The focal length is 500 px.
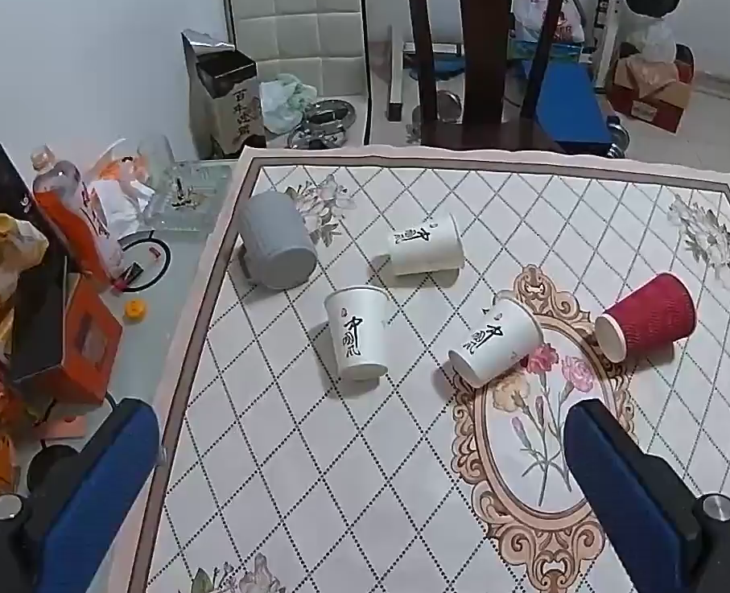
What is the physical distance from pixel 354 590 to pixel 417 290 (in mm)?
375

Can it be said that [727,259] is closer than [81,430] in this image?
No

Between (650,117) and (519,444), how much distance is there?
2.199 metres

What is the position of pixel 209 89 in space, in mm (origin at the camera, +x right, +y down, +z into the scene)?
(-383, -503, 1094)

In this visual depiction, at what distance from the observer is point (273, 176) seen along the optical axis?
0.787m

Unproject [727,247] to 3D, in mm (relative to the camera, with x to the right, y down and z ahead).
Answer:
(597, -67, 652)

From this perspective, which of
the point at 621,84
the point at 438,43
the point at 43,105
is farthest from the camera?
the point at 438,43

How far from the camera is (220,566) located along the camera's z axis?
44.9 centimetres

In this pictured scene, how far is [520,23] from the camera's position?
1.930 m

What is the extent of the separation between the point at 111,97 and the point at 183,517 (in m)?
0.769

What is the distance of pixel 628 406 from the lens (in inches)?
20.65

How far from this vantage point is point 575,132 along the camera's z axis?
164.2 cm

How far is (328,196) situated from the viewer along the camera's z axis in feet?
2.464

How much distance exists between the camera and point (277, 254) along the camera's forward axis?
597 millimetres

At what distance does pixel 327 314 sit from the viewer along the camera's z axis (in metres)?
0.577

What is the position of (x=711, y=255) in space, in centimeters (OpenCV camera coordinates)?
(55.3, -5.3, 64.4)

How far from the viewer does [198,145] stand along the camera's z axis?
124.6 centimetres

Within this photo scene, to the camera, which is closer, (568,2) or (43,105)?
(43,105)

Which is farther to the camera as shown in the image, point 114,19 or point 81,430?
point 114,19

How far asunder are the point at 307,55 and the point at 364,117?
27.6 centimetres

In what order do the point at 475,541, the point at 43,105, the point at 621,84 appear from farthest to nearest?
the point at 621,84 → the point at 43,105 → the point at 475,541

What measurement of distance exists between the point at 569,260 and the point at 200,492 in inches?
22.12

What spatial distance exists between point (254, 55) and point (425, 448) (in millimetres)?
1337
